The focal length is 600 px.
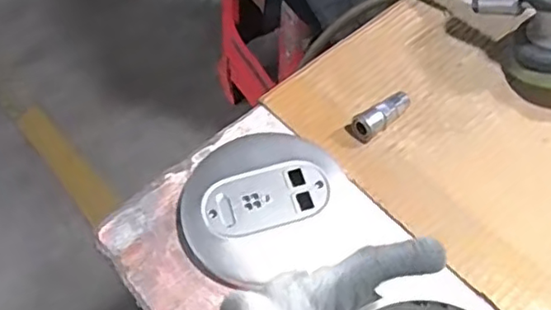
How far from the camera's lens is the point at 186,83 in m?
1.381

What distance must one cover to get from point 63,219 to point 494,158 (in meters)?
0.957

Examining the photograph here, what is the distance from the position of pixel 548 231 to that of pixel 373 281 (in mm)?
195

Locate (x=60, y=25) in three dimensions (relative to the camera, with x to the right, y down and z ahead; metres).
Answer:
(-0.504, -0.305, 1.414)

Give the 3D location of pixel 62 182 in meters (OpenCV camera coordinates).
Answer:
(-0.470, 0.061, 1.329)

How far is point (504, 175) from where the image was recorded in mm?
499

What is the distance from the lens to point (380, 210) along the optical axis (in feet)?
1.605

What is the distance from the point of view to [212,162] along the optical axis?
1.659 ft

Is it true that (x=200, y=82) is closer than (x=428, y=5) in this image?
No

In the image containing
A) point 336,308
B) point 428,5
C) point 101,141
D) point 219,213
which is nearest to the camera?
point 336,308

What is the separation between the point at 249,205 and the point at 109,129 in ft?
3.110

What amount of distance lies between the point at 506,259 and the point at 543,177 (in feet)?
0.271

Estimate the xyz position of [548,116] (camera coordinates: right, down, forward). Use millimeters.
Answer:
(238, -33, 525)

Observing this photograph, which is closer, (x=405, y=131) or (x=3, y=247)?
(x=405, y=131)

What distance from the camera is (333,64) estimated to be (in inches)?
22.14

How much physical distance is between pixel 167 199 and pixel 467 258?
0.244m

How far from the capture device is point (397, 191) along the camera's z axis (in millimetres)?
496

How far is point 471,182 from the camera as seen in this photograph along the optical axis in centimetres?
49.8

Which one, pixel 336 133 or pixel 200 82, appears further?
pixel 200 82

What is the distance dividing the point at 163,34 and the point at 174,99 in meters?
0.200

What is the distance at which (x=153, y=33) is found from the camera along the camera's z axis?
4.830 ft

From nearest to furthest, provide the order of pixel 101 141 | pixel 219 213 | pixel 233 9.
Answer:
pixel 219 213 → pixel 233 9 → pixel 101 141

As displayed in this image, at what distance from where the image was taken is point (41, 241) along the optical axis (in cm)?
123.6
